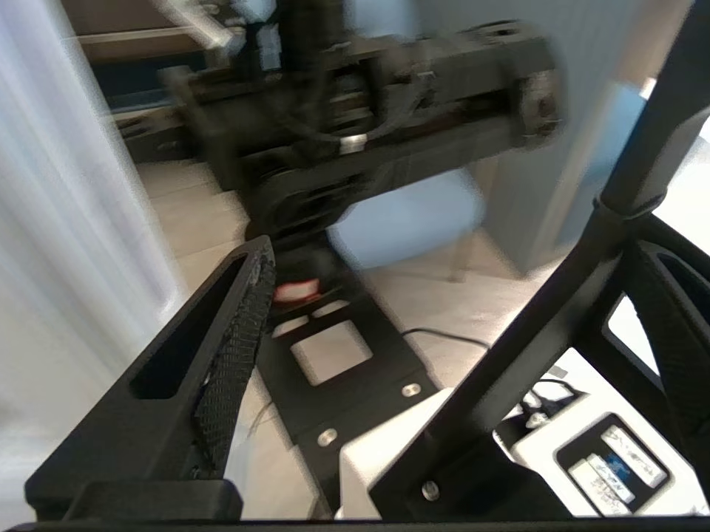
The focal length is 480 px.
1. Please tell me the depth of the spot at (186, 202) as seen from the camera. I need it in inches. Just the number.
74.1
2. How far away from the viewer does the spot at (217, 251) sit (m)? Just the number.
1.717
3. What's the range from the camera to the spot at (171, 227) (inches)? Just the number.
70.0
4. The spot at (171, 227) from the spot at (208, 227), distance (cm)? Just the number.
12.4
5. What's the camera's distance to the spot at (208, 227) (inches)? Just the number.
71.0
